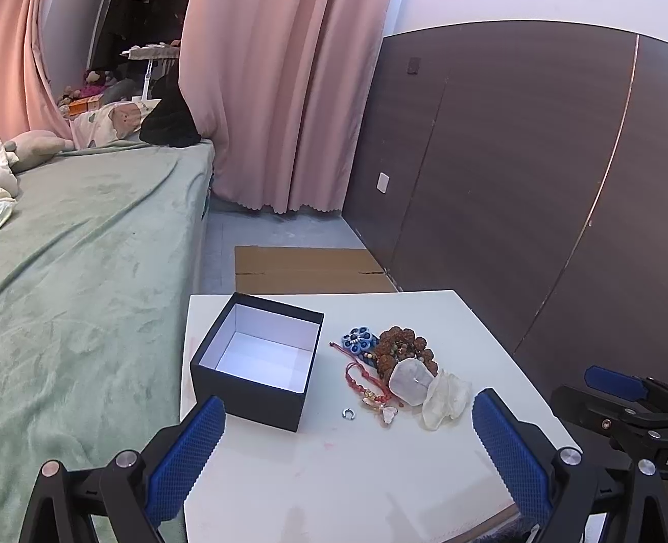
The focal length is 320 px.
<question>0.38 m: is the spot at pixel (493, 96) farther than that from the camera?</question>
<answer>Yes.</answer>
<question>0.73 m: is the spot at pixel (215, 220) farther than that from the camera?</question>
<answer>Yes.</answer>
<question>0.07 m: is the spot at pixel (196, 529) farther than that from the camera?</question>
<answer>Yes.</answer>
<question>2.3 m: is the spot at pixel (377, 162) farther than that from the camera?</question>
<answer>No.</answer>
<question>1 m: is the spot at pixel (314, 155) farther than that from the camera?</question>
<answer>Yes.</answer>
